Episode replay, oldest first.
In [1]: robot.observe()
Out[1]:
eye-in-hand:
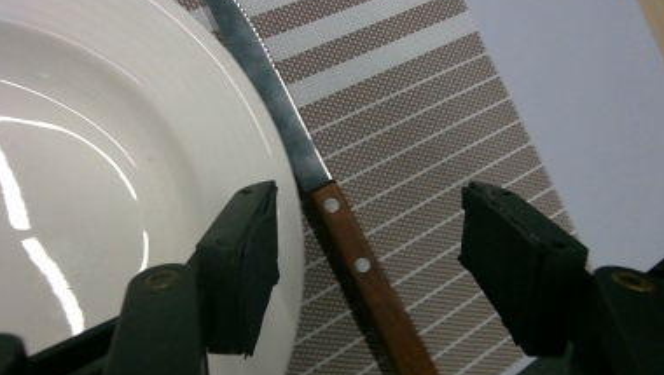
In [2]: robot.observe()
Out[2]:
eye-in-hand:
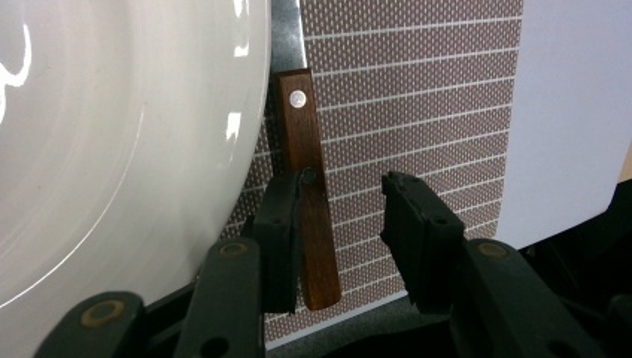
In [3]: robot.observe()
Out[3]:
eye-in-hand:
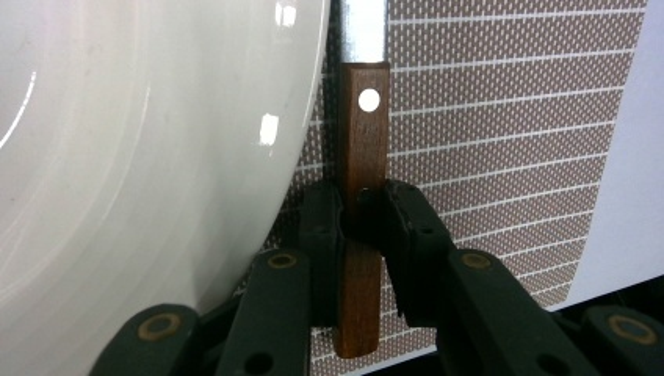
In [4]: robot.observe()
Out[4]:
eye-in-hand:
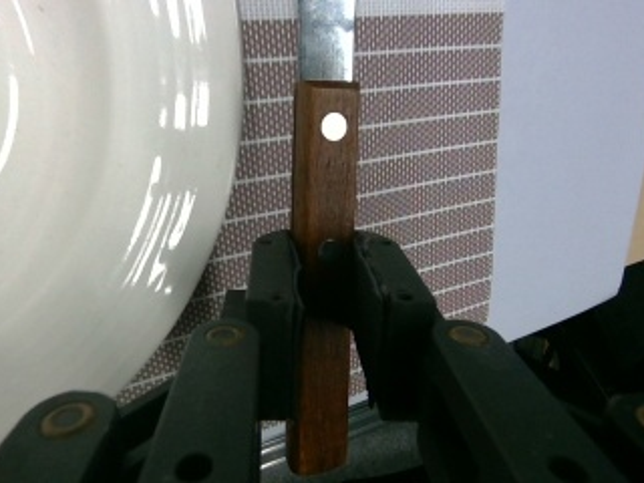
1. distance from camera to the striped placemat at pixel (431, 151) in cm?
18.0 cm.
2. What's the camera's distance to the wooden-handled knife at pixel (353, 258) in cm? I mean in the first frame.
15.4 cm.
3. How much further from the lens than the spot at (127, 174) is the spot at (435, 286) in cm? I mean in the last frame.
9.6 cm.
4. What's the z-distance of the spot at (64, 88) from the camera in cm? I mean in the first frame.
13.1 cm.
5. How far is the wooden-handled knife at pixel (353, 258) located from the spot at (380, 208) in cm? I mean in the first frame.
2.8 cm.
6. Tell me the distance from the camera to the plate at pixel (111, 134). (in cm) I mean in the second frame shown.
8.0 cm.
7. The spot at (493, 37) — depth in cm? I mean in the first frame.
19.3 cm.
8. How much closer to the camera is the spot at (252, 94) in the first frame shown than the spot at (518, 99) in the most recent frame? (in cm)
6.9 cm.
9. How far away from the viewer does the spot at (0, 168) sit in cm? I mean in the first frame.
13.1 cm.
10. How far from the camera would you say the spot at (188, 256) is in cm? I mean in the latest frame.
10.6 cm.
